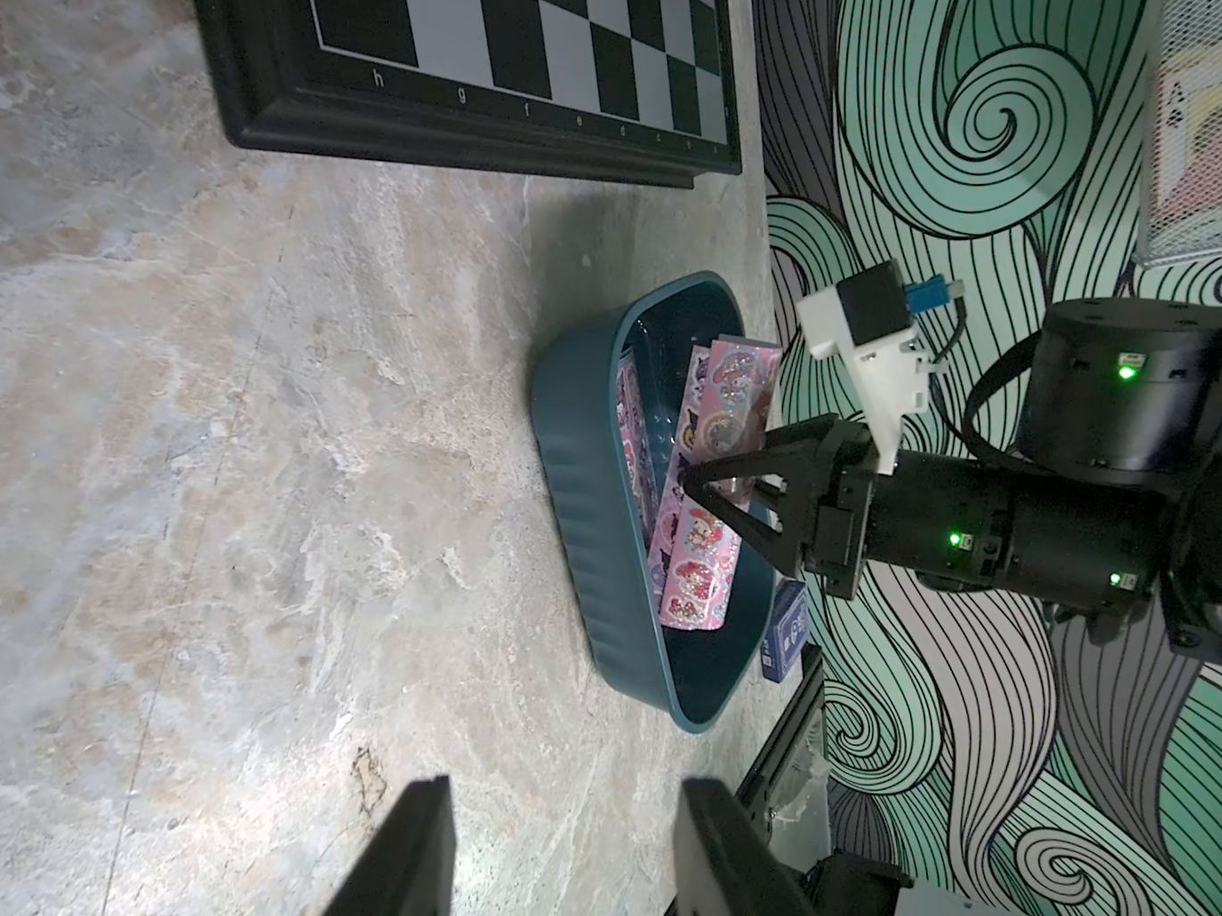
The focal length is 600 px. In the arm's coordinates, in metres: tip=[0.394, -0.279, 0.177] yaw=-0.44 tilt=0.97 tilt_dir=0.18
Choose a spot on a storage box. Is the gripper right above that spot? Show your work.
Storage box: at (578, 513)
Going straight down, the gripper lands at: (188, 636)
Offset right in the picture ~ 0.182 m
Offset up in the picture ~ 0.034 m
Picture right, in the arm's axes = (cos(yaw), sin(yaw)) = (cos(-0.44), sin(-0.44)) = (0.905, -0.426)
Picture up, in the arm's axes = (-sin(yaw), cos(yaw)) = (0.426, 0.905)
Move = offset right * picture right + offset up * picture up = 0.182 * (0.905, -0.426) + 0.034 * (0.426, 0.905) = (0.179, -0.047) m
Goal = tip + move = (0.394, -0.279) + (0.179, -0.047) = (0.573, -0.326) m
Length of the move = sqrt(0.179**2 + (-0.047)**2) = 0.185 m
Lined up (within 0.02 m)? 0.185 >= 0.02, so no
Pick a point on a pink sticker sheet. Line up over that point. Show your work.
Pink sticker sheet: at (720, 437)
Going straight down, the gripper lands at: (188, 636)
Offset right in the picture ~ 0.274 m
Offset up in the picture ~ 0.075 m
Picture right, in the arm's axes = (cos(yaw), sin(yaw)) = (cos(-0.44), sin(-0.44)) = (0.905, -0.426)
Picture up, in the arm's axes = (-sin(yaw), cos(yaw)) = (0.426, 0.905)
Move = offset right * picture right + offset up * picture up = 0.274 * (0.905, -0.426) + 0.075 * (0.426, 0.905) = (0.280, -0.049) m
Goal = tip + move = (0.394, -0.279) + (0.280, -0.049) = (0.674, -0.328) m
Length of the move = sqrt(0.280**2 + (-0.049)**2) = 0.284 m
Lined up to begin with (within 0.02 m)? 0.284 >= 0.02, so no
